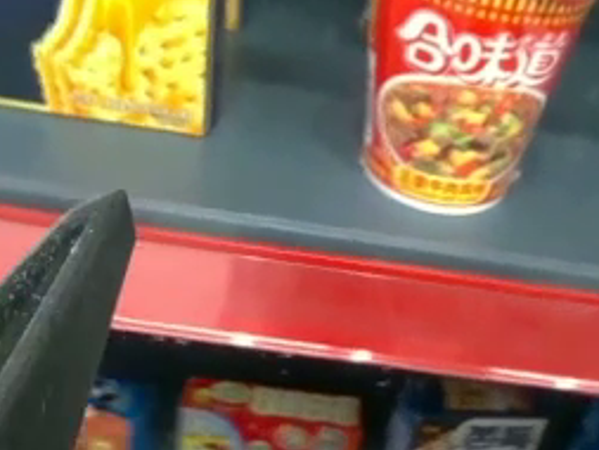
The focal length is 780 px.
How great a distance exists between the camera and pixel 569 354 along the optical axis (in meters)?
0.30

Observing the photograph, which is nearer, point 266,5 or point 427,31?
point 427,31

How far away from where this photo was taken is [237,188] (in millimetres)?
319

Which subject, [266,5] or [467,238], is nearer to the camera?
[467,238]

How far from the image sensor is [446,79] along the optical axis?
0.944 ft

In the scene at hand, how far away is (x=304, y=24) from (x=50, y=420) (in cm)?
40.5

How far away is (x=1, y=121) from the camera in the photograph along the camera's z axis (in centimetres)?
33.9

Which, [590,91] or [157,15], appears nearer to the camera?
[157,15]

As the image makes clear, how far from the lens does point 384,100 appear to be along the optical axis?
0.31m

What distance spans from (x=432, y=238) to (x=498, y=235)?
0.100ft

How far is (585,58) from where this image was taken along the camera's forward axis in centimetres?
50.7

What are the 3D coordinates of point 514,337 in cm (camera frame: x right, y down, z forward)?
(8.6, 4.5, 30.0)

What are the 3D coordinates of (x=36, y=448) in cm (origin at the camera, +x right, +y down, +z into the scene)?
(-3.1, 2.6, 9.3)

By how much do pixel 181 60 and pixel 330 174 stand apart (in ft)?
0.25

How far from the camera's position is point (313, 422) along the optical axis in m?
0.64

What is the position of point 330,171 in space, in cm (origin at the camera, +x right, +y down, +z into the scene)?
(1.5, -2.3, 34.0)

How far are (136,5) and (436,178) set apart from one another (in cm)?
13.7

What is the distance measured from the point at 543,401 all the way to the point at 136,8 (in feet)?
1.44

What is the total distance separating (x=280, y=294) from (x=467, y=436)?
1.165 feet

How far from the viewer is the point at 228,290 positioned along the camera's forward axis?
0.30 m

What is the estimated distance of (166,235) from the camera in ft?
0.97
